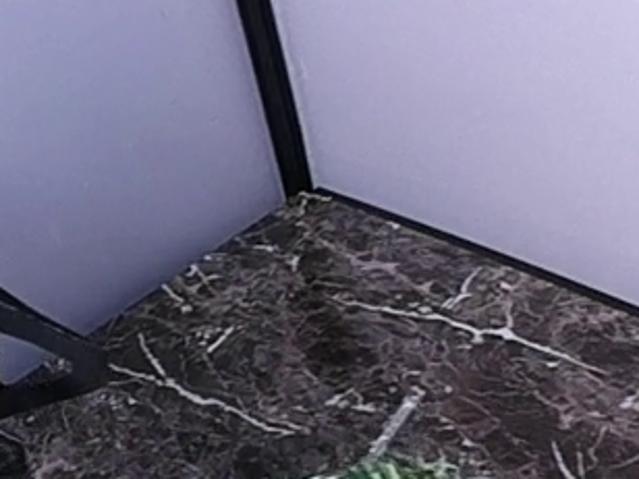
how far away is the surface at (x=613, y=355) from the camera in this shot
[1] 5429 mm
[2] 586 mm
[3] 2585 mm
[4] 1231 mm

2

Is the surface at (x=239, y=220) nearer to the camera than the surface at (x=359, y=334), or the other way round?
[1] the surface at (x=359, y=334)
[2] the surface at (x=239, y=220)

1

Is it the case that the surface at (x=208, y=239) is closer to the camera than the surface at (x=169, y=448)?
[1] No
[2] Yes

1

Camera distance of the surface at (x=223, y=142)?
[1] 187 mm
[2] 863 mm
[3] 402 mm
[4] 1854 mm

2

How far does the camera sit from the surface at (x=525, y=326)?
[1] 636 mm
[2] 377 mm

1

